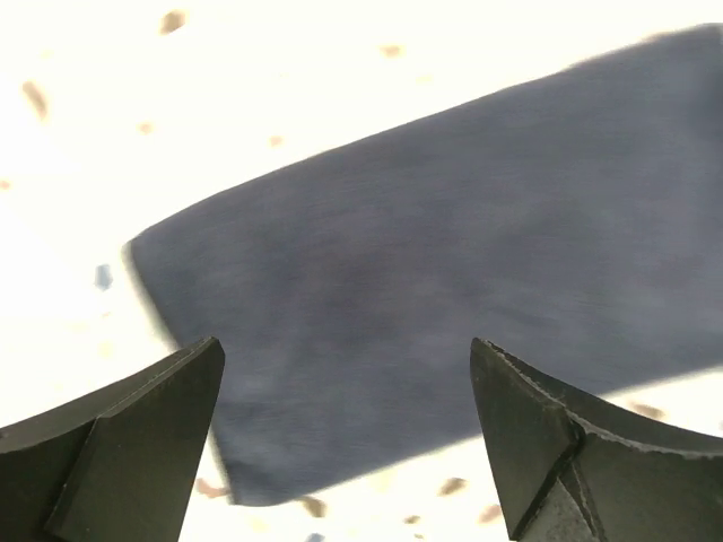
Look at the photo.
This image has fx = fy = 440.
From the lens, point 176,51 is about 213 mm away.
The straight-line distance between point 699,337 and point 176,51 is 314 mm.
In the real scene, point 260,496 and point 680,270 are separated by 268 mm, point to point.
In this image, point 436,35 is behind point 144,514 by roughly 118 mm.
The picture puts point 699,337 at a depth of 242 mm.
